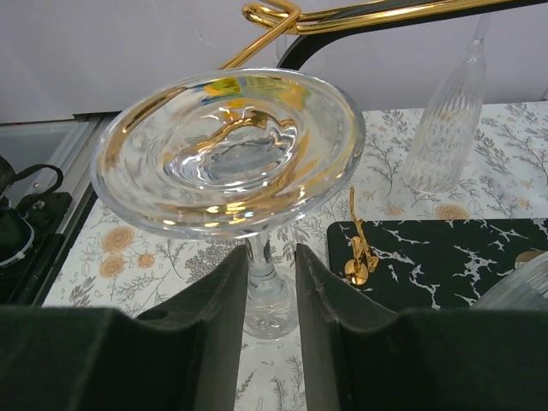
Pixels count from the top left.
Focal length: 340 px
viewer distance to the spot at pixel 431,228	0.363 meters
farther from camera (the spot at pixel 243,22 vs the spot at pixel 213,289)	The spot at pixel 243,22
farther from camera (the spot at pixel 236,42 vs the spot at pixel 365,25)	The spot at pixel 236,42
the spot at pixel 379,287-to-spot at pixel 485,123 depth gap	0.201 meters
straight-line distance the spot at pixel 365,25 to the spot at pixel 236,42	0.424 meters
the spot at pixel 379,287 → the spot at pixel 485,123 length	0.370 meters
